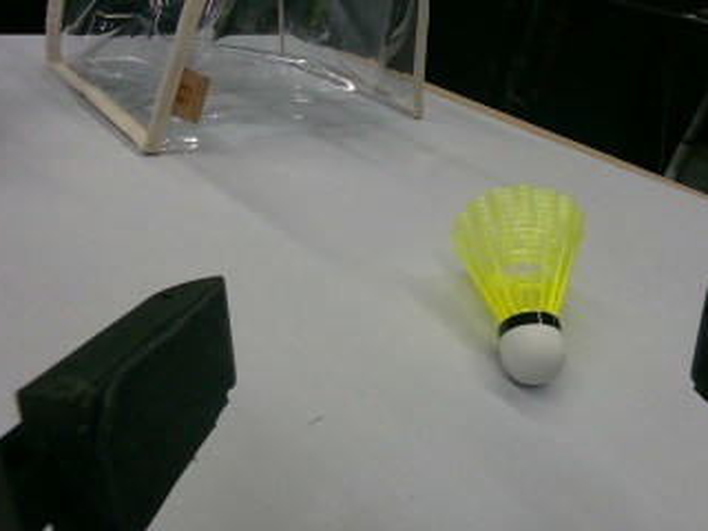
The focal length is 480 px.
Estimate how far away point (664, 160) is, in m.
1.663
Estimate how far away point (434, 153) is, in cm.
39.5
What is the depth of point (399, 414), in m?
0.178
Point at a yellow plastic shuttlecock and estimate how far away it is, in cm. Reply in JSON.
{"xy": [518, 224], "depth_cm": 21.5}
